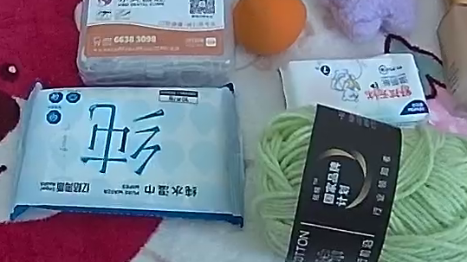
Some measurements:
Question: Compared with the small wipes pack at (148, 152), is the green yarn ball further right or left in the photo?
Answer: Right

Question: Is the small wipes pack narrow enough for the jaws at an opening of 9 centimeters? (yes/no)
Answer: Yes

